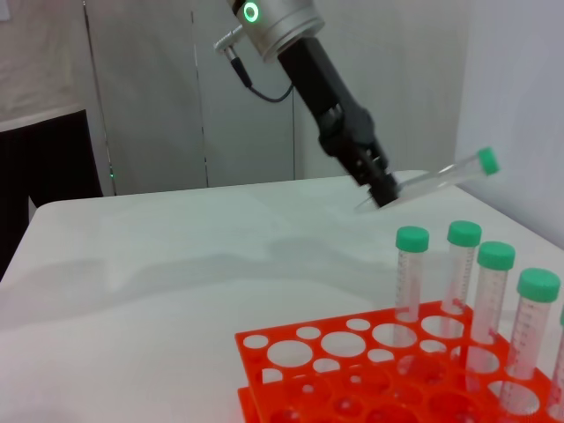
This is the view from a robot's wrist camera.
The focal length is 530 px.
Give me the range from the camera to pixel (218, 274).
57.2 centimetres from the camera.
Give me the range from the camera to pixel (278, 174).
191.2 centimetres from the camera.
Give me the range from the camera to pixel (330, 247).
63.8 centimetres from the camera.
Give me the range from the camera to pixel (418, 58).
97.4 centimetres from the camera.
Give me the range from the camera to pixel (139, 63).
176.4 centimetres from the camera.
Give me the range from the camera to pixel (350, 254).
62.1 centimetres from the camera.
